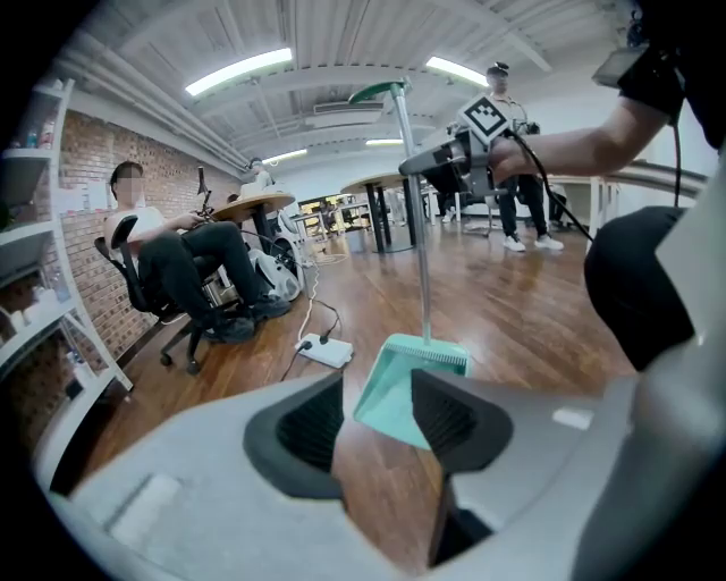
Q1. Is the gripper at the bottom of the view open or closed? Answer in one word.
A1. Open

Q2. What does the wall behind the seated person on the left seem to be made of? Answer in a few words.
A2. Brick

Q3. Which object, the point at x=356, y=305 or the point at x=362, y=396, has more distance to the camera? Answer in JSON.
A3. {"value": "point at x=356, y=305"}

Q4. Of the pan seen at x=401, y=388 and the point at x=245, y=274, which sits deeper in the scene? Answer in JSON.
A4. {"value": "point at x=245, y=274"}

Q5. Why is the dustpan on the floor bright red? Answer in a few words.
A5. It's light green, not red.

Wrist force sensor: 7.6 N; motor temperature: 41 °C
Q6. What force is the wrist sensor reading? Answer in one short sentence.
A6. The wrist force sensor reads 7.6 N.

